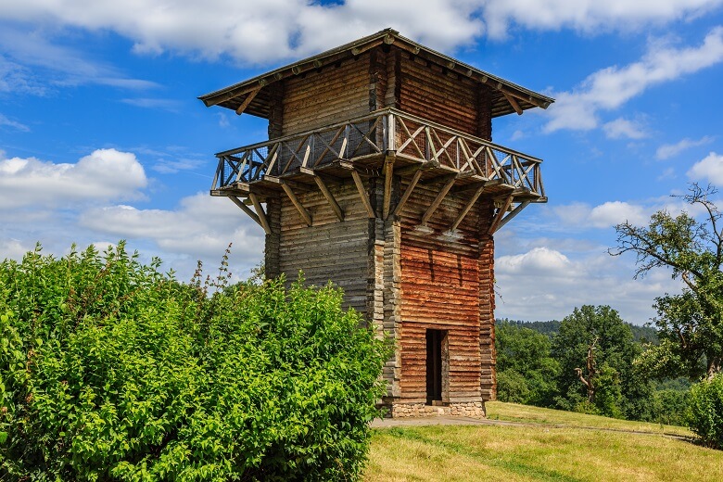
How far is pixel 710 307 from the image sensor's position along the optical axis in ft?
105

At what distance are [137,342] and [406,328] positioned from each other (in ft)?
43.9

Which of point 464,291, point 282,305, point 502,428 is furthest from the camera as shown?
point 464,291

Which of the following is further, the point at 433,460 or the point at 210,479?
the point at 433,460

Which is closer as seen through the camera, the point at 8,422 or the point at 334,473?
the point at 8,422

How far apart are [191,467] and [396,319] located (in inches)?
502

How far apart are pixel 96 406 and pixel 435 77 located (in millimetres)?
17784

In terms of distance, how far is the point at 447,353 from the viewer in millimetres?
23219

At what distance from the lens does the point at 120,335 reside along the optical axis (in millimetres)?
8914

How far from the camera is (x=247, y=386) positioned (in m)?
9.57

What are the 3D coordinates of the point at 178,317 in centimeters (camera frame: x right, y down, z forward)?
(-277, 116, 1022)

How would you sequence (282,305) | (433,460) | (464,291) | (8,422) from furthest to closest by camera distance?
(464,291) → (433,460) → (282,305) → (8,422)

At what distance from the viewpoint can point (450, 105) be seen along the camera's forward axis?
79.1 ft

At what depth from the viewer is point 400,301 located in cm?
2152

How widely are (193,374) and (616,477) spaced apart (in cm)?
1123

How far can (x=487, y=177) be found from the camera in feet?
76.8

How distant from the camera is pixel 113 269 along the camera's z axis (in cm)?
1066

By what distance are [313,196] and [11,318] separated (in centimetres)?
1509

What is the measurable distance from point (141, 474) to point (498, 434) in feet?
40.2

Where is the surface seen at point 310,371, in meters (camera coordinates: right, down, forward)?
(-0.79, 2.01, 10.44)

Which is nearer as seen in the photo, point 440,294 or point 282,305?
point 282,305

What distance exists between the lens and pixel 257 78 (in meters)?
23.5

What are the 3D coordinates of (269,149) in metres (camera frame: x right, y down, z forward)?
(-3.19, -3.16, 23.39)
